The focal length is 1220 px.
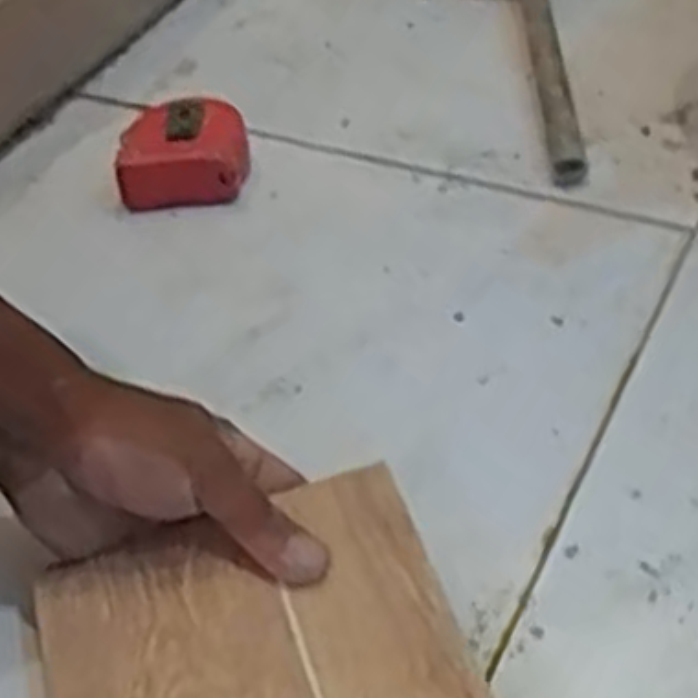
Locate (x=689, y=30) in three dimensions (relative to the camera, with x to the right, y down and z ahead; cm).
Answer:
(23.8, -22.2, 83.2)

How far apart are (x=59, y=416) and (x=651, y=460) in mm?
269

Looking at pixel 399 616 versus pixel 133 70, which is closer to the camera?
pixel 399 616

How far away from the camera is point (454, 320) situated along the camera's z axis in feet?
2.171

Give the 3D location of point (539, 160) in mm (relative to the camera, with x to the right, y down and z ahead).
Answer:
(118, -117, 748)

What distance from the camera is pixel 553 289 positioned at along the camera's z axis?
66.0 cm

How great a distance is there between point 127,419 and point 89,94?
42.5 centimetres

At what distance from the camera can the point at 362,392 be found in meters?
0.626

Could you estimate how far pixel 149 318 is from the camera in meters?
0.681

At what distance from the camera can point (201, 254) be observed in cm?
71.7

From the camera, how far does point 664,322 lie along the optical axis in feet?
2.063

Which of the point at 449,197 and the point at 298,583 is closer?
the point at 298,583

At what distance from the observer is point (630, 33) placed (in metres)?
0.832

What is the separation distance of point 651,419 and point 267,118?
0.365 meters

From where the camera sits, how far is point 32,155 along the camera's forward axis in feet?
2.671

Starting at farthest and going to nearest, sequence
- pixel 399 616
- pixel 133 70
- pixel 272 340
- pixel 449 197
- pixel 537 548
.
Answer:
pixel 133 70
pixel 449 197
pixel 272 340
pixel 537 548
pixel 399 616

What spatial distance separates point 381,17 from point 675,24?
21.6 centimetres

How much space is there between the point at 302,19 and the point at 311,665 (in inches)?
22.02

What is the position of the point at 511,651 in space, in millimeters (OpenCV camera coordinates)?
(68, 126, 507)

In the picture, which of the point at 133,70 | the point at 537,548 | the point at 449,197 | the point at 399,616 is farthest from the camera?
the point at 133,70

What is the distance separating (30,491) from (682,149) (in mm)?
450

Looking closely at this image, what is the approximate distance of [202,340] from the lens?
26.31 inches
